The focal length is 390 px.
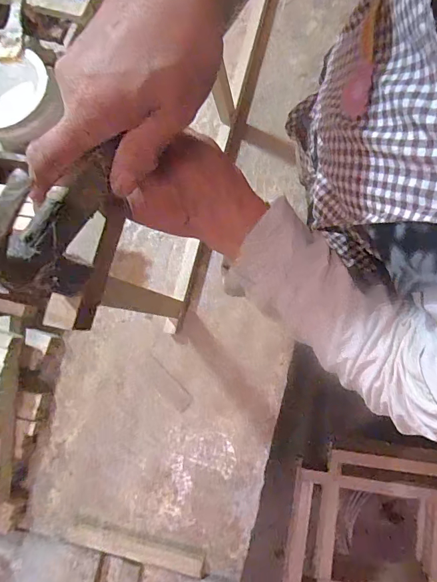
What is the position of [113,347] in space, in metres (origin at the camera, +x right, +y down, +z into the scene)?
(-0.136, 0.072, 0.592)

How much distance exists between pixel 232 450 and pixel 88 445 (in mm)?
196

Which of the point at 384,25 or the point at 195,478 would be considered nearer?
the point at 384,25

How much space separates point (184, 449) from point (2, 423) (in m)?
0.225

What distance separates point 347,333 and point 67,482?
46.3 cm

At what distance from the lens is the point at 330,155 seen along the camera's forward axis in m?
0.304

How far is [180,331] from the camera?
0.579 meters

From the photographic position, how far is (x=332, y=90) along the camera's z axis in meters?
0.319

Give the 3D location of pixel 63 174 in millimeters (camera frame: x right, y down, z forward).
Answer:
(-84, -70, 237)

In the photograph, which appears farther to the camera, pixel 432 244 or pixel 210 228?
pixel 210 228

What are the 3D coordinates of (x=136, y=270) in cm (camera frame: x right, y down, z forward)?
(-10.6, -3.6, 58.5)

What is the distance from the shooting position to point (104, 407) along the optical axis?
0.593 m

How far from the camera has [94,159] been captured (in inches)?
9.41

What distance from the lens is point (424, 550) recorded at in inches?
33.08

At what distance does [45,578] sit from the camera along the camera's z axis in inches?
22.58

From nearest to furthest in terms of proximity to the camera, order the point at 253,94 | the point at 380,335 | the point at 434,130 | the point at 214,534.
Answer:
the point at 434,130
the point at 380,335
the point at 214,534
the point at 253,94

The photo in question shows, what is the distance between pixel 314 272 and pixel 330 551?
0.859 m

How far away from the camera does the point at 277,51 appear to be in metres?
0.606

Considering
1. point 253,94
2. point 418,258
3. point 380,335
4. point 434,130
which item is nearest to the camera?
point 434,130

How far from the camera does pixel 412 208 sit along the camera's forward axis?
0.213 meters

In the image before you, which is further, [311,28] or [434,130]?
[311,28]

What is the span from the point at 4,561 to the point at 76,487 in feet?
0.383

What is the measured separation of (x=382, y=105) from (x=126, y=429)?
0.521 meters
